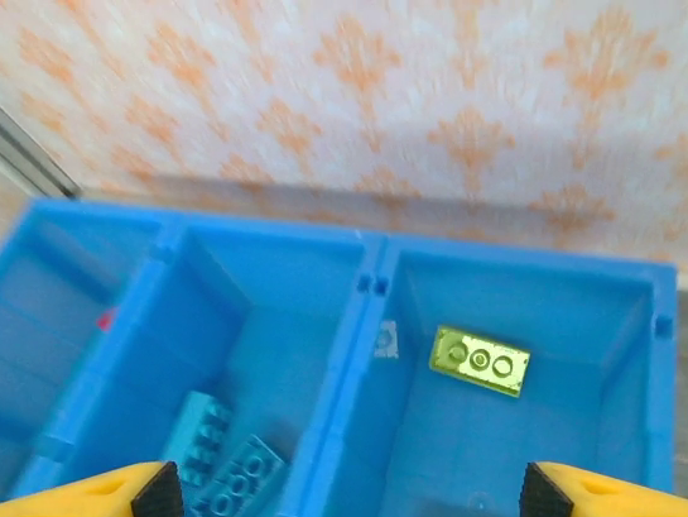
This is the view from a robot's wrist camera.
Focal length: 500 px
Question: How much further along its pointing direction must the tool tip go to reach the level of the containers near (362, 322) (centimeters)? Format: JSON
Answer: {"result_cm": 16.9}

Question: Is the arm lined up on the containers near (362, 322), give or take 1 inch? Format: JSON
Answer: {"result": false}

